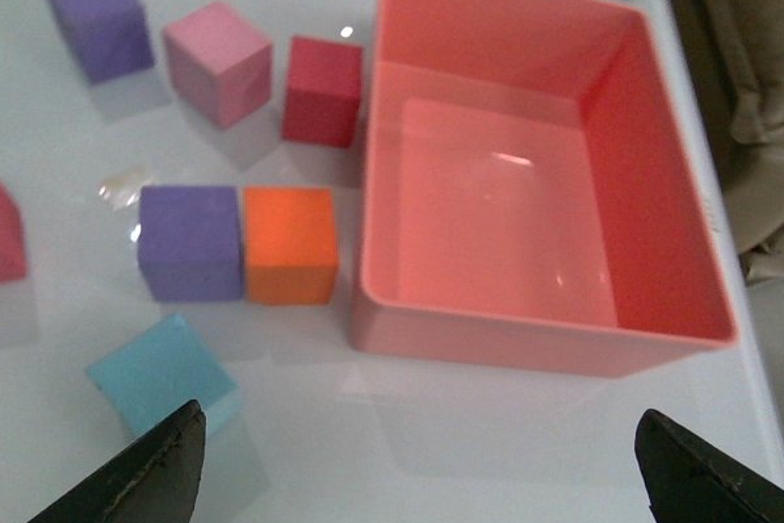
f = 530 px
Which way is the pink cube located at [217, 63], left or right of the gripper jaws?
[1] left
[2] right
1

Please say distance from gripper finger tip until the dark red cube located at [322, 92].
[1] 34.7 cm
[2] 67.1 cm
1

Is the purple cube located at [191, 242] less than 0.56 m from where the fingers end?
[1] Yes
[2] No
1

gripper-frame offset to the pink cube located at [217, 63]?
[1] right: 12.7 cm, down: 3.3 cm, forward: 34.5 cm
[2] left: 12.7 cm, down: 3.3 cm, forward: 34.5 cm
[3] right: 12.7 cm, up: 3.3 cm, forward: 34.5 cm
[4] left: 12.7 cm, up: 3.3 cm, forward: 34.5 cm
4

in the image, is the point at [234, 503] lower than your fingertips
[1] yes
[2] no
1

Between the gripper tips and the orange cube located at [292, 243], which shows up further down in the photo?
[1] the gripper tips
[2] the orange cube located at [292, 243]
1

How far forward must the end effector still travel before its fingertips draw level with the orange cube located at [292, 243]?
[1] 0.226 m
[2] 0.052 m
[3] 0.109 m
1

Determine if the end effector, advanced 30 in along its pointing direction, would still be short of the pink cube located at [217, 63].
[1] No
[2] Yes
1

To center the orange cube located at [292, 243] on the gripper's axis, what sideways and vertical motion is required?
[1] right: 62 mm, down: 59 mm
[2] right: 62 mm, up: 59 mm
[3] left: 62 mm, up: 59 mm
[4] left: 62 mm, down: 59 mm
4

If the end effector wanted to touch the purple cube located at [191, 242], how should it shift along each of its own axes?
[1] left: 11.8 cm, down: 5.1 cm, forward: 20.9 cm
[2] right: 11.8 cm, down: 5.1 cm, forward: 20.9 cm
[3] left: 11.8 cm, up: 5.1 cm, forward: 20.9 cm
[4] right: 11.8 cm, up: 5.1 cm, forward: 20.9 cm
1

